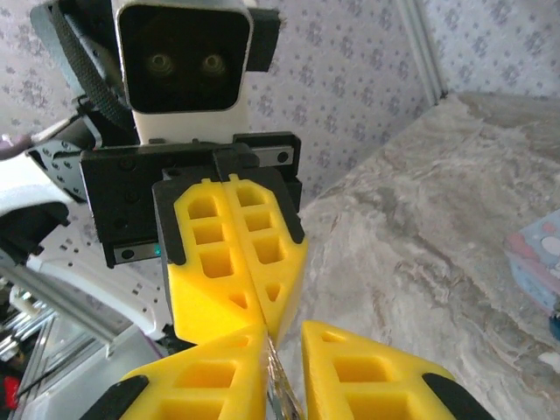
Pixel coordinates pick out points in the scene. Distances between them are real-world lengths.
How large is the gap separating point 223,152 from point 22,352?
1.17m

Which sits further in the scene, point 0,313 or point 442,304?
point 0,313

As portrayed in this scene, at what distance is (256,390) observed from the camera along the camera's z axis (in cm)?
6.9

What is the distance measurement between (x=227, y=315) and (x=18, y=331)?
46.71 inches

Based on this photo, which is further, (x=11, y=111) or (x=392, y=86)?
(x=392, y=86)

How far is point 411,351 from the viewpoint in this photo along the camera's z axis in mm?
431

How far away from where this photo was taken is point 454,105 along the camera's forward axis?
788 millimetres

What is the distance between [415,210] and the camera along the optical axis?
0.61m

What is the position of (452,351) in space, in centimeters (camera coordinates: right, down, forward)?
(20.5, 17.0, 40.6)

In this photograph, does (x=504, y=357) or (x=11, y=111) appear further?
(x=11, y=111)

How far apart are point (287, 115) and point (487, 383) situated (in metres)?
0.61

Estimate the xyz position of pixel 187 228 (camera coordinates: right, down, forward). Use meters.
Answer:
(-0.033, 0.007, 0.121)

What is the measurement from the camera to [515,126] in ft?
2.07

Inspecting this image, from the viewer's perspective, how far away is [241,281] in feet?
0.36

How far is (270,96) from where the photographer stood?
0.75 meters

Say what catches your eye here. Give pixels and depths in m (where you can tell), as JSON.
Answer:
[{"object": "light-blue tin", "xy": [534, 257], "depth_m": 0.360}, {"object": "thin silvery strip", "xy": [278, 377]}]

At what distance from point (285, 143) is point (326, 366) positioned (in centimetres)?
12.9

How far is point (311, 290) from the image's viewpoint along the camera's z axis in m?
0.60
